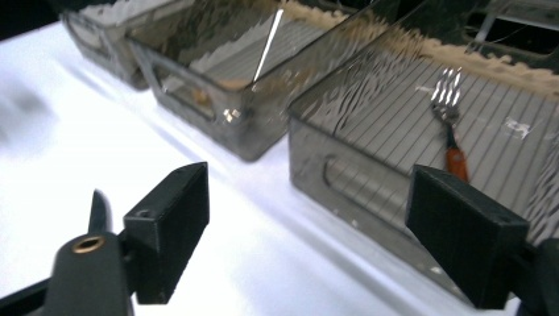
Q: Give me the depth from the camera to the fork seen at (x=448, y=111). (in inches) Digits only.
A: 10.8
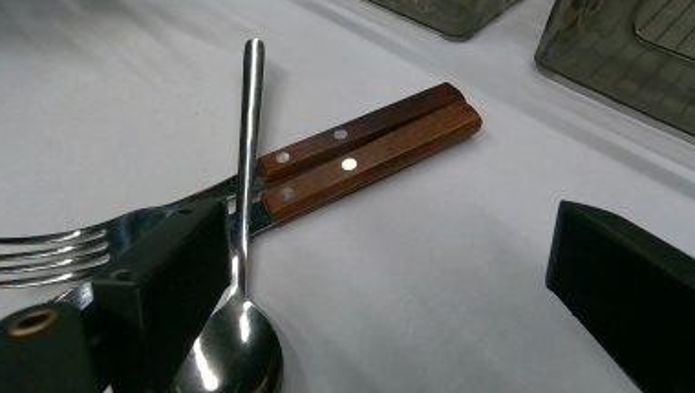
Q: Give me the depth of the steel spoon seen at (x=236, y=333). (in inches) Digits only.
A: 4.7
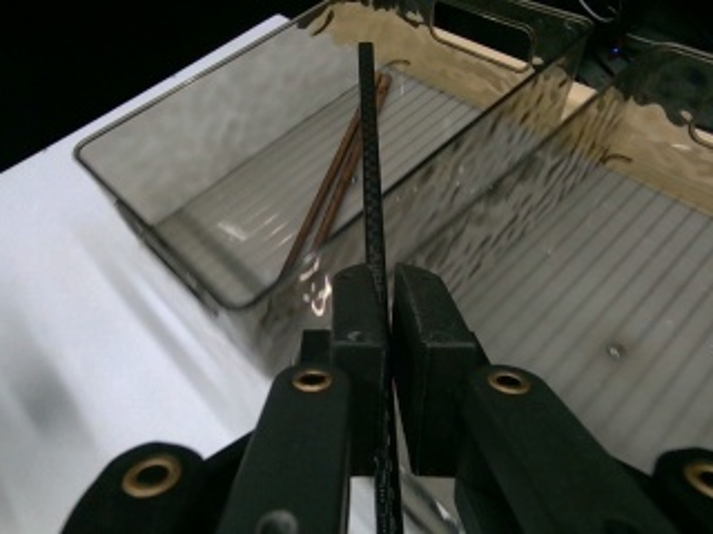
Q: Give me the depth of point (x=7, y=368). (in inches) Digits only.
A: 10.4
